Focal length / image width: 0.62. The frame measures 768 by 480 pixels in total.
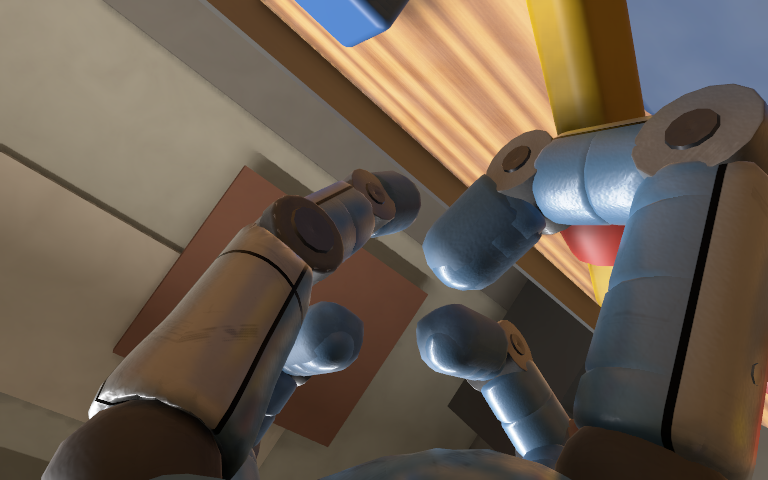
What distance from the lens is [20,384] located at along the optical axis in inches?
112.25

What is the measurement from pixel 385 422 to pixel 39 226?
2.865 meters

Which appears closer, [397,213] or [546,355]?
[397,213]

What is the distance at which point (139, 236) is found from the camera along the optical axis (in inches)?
116.75

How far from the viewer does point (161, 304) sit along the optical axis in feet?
9.866

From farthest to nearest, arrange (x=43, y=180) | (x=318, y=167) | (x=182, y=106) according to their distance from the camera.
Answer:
(x=318, y=167)
(x=182, y=106)
(x=43, y=180)

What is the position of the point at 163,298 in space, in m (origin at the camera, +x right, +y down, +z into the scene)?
(-1.372, 0.364, 3.005)

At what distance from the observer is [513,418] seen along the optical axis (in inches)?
4.46

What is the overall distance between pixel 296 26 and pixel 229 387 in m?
0.563

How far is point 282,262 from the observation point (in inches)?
2.73

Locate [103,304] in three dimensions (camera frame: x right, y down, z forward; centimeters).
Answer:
(-171.5, 39.4, 295.4)

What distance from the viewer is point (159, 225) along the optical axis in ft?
10.025

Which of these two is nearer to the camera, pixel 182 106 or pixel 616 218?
pixel 616 218

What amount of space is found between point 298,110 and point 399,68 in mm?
2906

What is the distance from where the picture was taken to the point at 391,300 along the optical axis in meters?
3.688

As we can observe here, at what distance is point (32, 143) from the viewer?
2707 mm

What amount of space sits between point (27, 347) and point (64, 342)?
18.4cm

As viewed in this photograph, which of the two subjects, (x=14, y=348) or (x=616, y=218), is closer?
(x=616, y=218)

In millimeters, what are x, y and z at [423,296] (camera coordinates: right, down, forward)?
(311, 445, 3801)

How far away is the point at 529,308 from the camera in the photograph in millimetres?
3771

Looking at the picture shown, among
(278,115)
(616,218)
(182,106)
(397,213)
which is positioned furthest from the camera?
(278,115)

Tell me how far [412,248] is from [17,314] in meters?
2.596

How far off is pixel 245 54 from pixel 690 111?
332.0 cm
